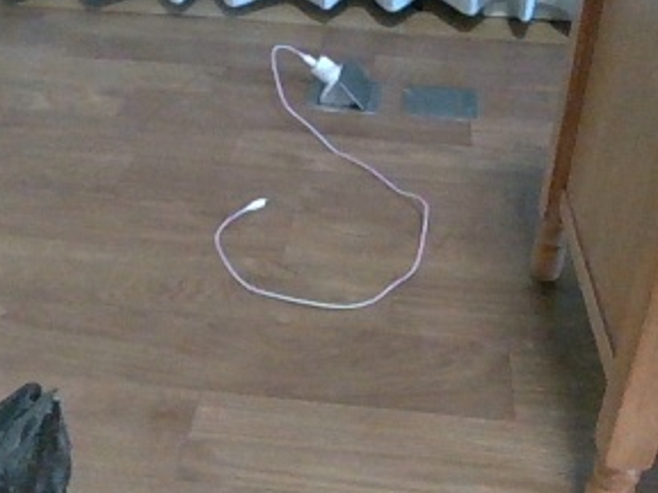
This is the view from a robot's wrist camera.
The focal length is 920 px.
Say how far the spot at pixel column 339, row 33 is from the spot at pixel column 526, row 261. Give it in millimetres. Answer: Approximately 866mm.
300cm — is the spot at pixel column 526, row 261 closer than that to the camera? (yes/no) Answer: yes
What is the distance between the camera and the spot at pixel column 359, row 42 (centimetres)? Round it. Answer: Around 180cm.
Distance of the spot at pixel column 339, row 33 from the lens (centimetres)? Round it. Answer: About 183cm.
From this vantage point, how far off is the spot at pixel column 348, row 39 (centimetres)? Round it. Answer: Its depth is about 179cm.
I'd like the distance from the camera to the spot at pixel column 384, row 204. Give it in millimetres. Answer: Around 1244mm.
